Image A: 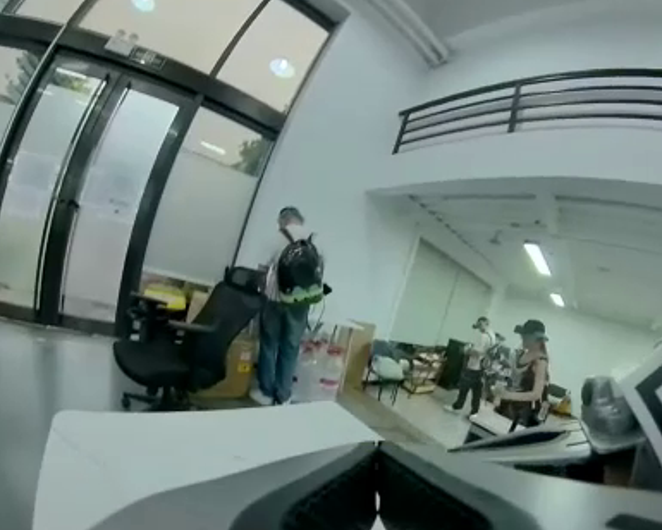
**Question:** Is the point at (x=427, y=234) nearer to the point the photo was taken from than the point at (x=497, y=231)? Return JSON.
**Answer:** {"value": false}

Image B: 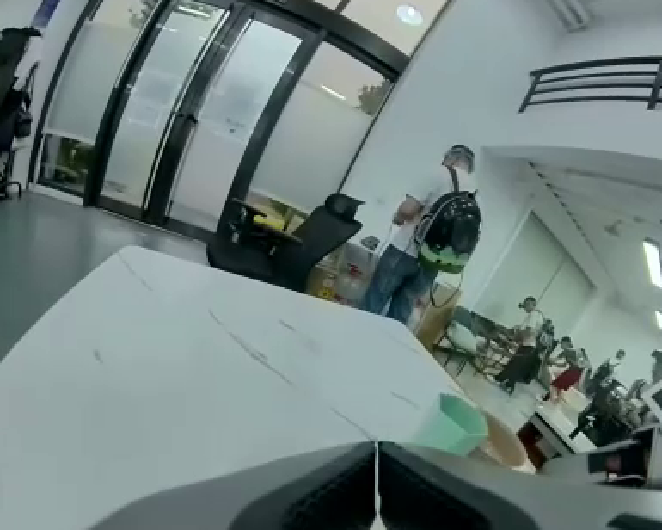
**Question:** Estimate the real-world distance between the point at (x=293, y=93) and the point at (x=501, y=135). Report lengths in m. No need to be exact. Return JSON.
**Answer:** {"value_m": 2.2}

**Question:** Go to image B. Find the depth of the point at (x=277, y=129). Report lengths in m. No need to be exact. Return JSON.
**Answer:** {"value_m": 2.6}

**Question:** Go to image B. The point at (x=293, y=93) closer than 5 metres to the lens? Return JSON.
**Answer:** {"value": true}

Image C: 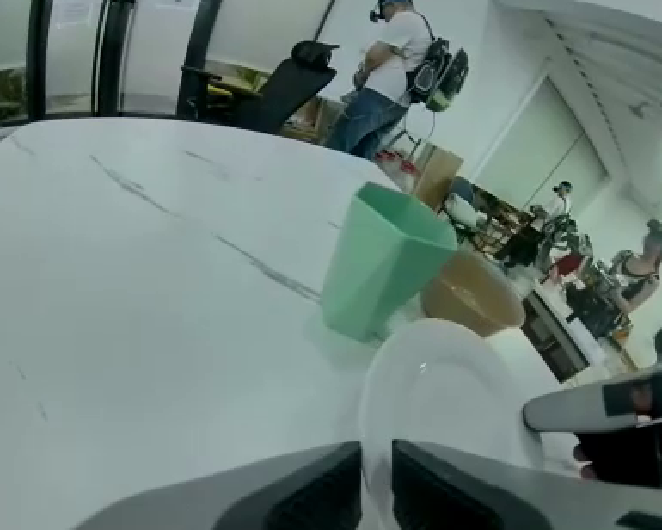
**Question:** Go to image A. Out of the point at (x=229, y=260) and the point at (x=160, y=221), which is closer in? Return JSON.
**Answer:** {"value": "point at (x=160, y=221)"}

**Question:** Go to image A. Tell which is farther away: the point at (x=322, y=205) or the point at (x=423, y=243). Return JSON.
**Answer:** {"value": "point at (x=423, y=243)"}

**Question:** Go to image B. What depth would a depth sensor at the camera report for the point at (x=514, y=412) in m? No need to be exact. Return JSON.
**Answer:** {"value_m": 2.4}

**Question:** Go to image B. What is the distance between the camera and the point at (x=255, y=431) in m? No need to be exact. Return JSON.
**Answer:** {"value_m": 0.2}

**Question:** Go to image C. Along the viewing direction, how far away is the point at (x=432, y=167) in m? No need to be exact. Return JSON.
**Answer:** {"value_m": 2.8}

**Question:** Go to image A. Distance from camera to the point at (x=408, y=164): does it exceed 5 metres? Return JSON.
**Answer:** {"value": false}

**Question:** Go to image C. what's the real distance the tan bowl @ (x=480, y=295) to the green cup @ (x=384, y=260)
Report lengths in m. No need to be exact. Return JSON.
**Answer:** {"value_m": 0.2}

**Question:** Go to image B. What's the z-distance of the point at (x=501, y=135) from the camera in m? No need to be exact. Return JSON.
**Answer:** {"value_m": 2.4}

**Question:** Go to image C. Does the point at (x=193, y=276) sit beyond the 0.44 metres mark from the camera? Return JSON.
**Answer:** {"value": false}

